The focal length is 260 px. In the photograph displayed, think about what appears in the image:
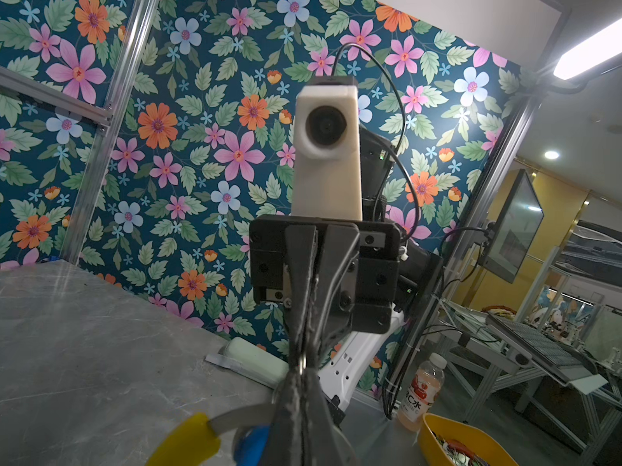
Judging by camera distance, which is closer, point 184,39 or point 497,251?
point 497,251

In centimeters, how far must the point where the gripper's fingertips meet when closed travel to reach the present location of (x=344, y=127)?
12.0

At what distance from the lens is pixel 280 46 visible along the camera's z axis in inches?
27.17

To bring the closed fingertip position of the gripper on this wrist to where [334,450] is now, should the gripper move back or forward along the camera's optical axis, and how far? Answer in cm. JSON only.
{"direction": "back", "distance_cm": 3.3}

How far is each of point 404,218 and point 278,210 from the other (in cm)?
35.2

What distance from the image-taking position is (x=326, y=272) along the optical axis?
138 millimetres

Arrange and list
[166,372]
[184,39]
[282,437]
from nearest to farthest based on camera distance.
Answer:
[282,437] < [166,372] < [184,39]

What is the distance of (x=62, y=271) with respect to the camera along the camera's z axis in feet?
2.190

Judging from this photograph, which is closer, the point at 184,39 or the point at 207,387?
the point at 207,387

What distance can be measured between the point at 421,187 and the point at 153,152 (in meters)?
0.758

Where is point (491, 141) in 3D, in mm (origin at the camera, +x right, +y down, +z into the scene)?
(470, -222, 697)

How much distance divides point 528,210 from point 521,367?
355mm

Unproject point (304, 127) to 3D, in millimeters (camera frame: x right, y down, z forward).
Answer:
(-4, -55, 147)

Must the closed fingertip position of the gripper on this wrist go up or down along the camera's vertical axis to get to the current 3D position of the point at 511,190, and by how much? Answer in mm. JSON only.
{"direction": "up", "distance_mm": 134}

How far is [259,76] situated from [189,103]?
0.689 ft

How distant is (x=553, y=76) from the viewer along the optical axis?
591mm

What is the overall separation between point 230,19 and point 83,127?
46.9 cm

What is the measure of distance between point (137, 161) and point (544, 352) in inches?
41.57

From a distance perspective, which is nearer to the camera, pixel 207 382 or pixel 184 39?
pixel 207 382

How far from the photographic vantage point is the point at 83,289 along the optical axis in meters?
0.641

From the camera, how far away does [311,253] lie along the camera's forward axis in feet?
0.491

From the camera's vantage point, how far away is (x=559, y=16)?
0.742 m

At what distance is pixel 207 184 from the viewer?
0.743 m

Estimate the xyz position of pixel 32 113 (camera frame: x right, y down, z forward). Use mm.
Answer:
(-605, -244, 550)

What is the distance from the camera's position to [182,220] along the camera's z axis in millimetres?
757

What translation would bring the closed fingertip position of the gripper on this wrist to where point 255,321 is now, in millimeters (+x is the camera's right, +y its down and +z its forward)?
(-164, 199, 687)

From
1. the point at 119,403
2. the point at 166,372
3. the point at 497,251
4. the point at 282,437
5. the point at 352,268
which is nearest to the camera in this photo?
the point at 282,437
